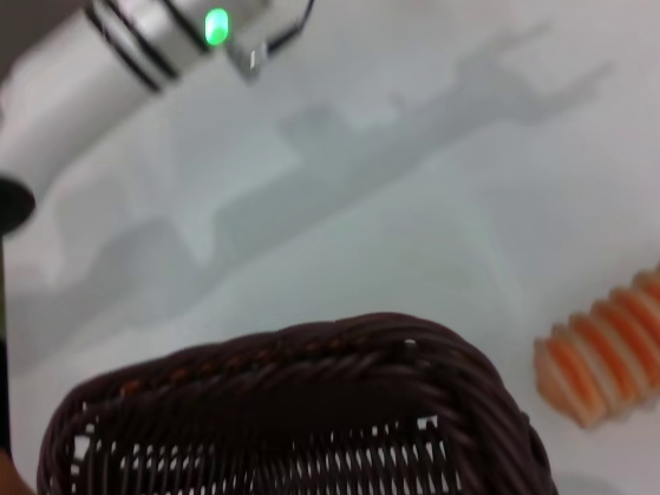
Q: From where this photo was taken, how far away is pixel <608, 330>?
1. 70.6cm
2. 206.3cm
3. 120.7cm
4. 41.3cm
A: 4
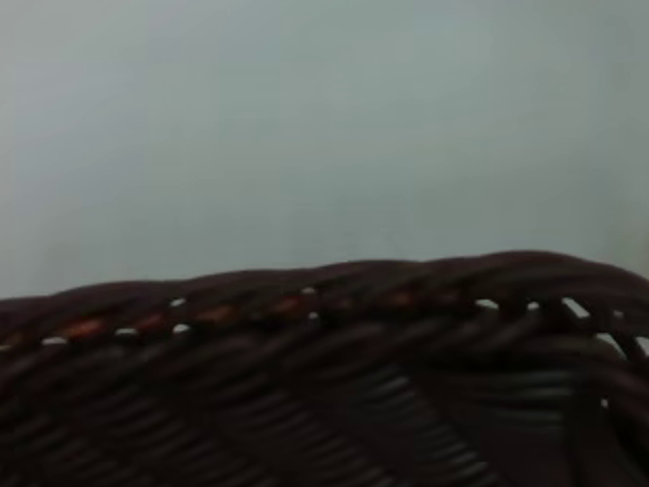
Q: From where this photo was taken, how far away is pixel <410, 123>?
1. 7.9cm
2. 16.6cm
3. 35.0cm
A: 3
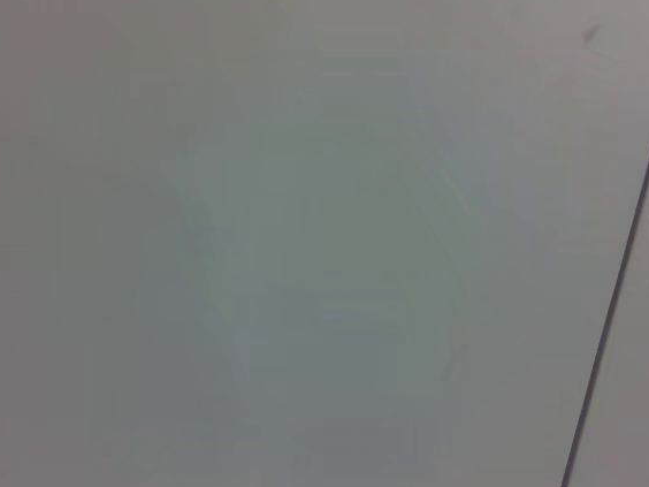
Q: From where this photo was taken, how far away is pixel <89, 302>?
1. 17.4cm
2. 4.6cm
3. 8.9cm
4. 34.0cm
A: 4
